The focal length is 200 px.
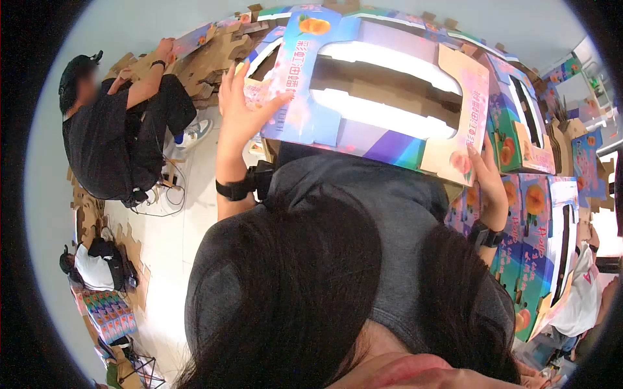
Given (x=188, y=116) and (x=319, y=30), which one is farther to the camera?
(x=188, y=116)

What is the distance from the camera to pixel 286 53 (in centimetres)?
26.7

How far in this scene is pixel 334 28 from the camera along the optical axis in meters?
0.246

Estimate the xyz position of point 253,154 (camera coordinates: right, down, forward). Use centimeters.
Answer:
(-32.5, -16.9, 82.3)

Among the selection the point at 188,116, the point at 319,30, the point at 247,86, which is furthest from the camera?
the point at 188,116

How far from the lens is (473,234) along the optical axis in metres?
0.279

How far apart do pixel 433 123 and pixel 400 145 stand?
0.240ft

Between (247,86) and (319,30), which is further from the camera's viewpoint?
(247,86)

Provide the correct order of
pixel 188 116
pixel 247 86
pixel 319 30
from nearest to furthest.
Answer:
pixel 319 30, pixel 247 86, pixel 188 116

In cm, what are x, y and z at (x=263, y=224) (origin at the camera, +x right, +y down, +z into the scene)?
(-8.4, 4.2, 25.0)

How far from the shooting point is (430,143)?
0.941ft

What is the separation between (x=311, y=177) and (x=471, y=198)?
1.832 feet

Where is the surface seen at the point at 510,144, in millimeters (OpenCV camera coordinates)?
(503, -131, 357)

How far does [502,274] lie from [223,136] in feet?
2.350

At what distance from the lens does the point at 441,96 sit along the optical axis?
1.113ft

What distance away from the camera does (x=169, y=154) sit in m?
0.974

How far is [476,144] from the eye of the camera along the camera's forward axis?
28.0 centimetres

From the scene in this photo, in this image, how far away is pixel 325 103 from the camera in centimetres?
28.5

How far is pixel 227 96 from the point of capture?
25.7 centimetres

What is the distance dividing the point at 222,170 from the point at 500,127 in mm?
690

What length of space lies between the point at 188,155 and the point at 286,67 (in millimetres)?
1008

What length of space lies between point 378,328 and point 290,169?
1.107 feet

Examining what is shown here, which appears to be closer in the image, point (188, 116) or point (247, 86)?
point (247, 86)
